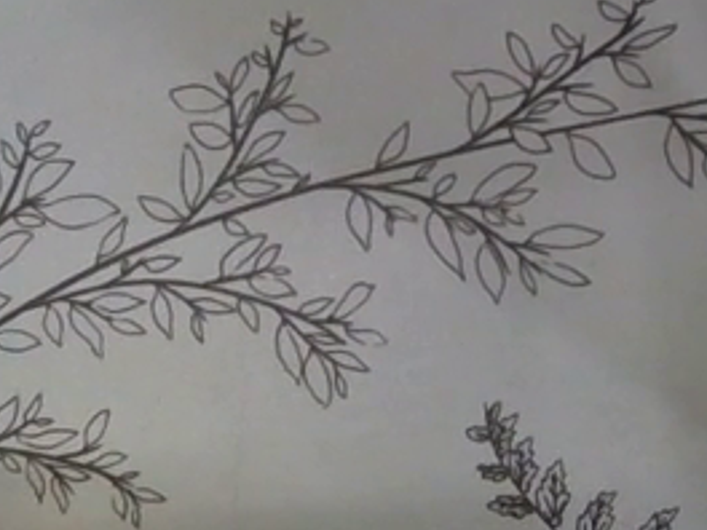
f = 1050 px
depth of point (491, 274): 0.10 meters.
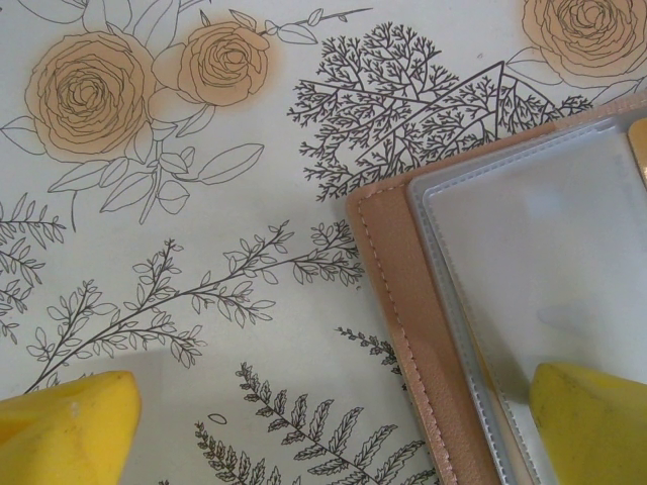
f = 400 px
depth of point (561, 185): 0.11 meters.
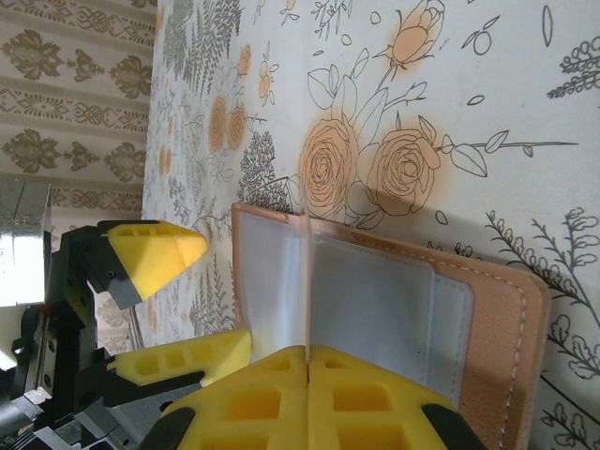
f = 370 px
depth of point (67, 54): 0.56 meters.
